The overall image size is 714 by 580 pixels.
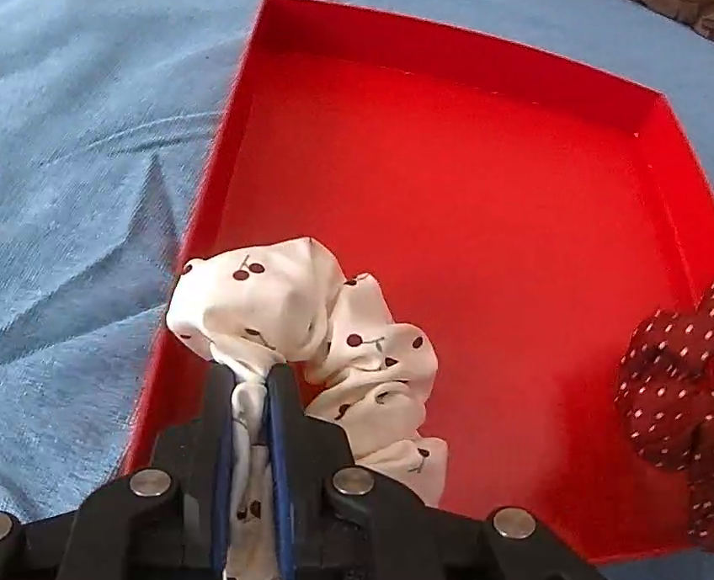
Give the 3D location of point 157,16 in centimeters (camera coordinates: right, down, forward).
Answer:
(-10.9, -15.7, 25.1)

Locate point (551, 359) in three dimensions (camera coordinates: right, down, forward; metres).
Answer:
(0.075, 0.027, 0.188)

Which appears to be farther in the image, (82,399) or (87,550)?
(82,399)

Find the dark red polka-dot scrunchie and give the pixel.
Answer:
[703,407]

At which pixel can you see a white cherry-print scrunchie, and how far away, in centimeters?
(324, 322), 13.2 centimeters

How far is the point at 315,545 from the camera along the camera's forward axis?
7.3 cm

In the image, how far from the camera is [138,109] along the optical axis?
21.2 cm

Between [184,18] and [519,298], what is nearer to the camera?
[519,298]

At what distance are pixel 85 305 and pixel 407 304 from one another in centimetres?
11.3

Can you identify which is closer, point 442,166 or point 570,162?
point 442,166

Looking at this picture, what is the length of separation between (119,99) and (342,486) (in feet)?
0.69

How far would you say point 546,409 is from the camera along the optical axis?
0.581 feet

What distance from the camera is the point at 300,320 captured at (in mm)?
126

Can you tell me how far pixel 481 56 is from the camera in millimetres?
246

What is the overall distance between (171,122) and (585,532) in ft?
0.78

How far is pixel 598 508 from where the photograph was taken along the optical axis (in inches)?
6.44

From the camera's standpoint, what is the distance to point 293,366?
0.424 ft

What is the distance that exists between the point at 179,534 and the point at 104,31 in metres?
0.27

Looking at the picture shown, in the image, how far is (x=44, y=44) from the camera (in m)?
0.22

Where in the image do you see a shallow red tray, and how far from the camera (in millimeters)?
(434, 36), 237 millimeters
